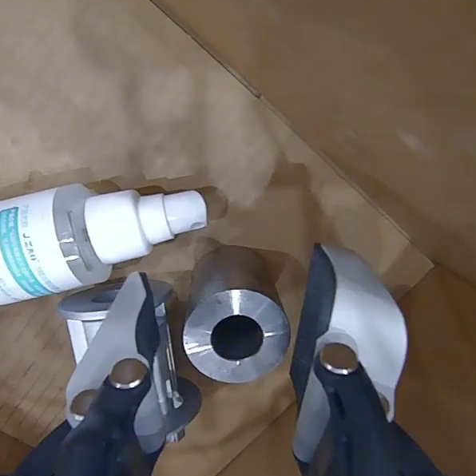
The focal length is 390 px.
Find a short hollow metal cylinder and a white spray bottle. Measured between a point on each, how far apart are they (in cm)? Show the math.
Short hollow metal cylinder: at (236, 326), depth ≈ 15.2 cm
White spray bottle: at (0, 260), depth ≈ 13.9 cm
Difference across the image ≈ 8.8 cm
Depth difference = 15.2 − 13.9 = 1.3 cm
Straight-line distance = √(difference across the image² + depth difference²) = √(8.8² + 1.3²) = 8.9 cm
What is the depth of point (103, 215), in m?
0.14
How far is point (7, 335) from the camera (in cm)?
19.3
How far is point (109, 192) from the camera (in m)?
0.17
